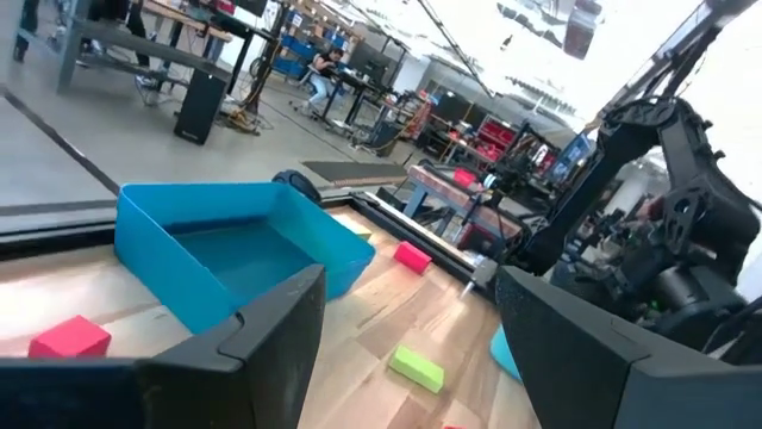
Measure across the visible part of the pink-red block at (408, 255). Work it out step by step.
Physical size ≈ 6.7 cm
Opposite edges: (396, 247), (427, 267)
Size in pixels = √((427 − 396)² + (267 − 247)²) = 37 px
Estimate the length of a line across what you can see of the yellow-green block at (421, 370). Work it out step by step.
Physical size ≈ 6.4 cm
Opposite edges: (392, 354), (443, 383)
Size in pixels = √((443 − 392)² + (383 − 354)²) = 59 px
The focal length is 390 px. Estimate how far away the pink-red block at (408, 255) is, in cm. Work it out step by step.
Depth = focal length × physical size / size in pixels = 390 × 6.7 / 37 = 70.6 cm
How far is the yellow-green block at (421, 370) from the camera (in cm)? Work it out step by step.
Depth = focal length × physical size / size in pixels = 390 × 6.4 / 59 = 42.3 cm
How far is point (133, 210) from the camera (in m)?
0.341
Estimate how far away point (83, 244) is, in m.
0.360
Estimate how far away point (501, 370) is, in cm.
53.6
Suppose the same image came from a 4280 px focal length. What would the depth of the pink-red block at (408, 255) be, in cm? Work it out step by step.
Depth = focal length × physical size / size in pixels = 4280 × 6.7 / 37 = 775.0 cm
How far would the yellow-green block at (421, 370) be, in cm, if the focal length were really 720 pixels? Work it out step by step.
Depth = focal length × physical size / size in pixels = 720 × 6.4 / 59 = 78.1 cm
